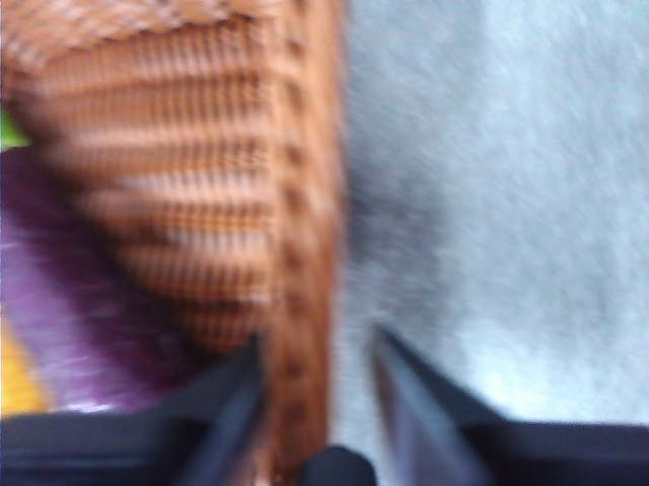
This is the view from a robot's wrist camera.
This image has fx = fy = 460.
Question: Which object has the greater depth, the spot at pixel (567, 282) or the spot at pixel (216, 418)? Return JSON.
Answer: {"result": "spot at pixel (567, 282)"}

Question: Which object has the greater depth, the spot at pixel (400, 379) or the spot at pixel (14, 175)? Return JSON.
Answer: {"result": "spot at pixel (14, 175)"}

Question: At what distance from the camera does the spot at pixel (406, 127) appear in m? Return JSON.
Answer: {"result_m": 0.144}

